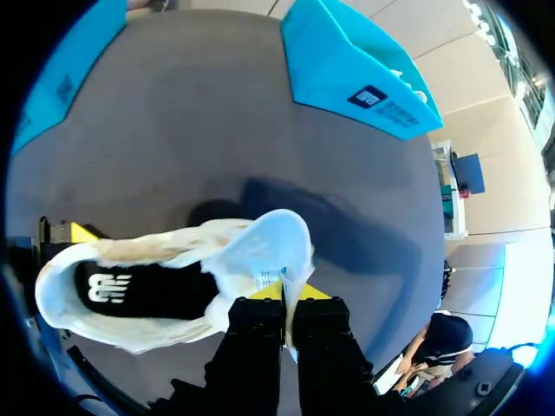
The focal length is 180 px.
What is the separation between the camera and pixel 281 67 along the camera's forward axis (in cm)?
25.2

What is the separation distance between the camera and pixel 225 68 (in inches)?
8.10

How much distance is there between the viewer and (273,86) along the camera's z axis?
241 millimetres

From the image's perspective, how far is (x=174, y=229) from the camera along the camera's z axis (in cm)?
17.1

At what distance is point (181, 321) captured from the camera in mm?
148

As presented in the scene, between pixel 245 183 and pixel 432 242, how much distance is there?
600 millimetres

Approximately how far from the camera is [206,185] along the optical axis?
192 mm

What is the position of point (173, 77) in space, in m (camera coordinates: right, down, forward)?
(-0.170, -0.197, 0.168)

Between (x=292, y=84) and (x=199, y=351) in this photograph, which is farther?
(x=292, y=84)

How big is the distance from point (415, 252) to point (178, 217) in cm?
52.1

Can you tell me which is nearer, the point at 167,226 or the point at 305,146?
the point at 167,226

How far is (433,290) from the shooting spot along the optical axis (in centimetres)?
48.1

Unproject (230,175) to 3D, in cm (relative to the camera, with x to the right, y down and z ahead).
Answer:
(-7.0, -4.5, 20.5)

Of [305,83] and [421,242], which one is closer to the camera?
[305,83]

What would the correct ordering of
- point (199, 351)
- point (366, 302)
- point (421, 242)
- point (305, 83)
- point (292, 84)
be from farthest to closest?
point (421, 242) > point (366, 302) > point (292, 84) > point (305, 83) > point (199, 351)

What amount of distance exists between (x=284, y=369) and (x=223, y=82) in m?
0.447

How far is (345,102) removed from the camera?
10.10 inches

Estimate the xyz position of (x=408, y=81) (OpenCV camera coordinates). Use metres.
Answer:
(0.348, -0.390, 0.345)

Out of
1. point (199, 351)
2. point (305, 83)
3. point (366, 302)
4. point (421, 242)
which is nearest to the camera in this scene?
point (199, 351)

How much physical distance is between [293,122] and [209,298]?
259mm

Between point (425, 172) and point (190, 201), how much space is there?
0.644m

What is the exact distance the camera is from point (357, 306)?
0.928 feet

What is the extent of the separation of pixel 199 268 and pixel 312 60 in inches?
12.09
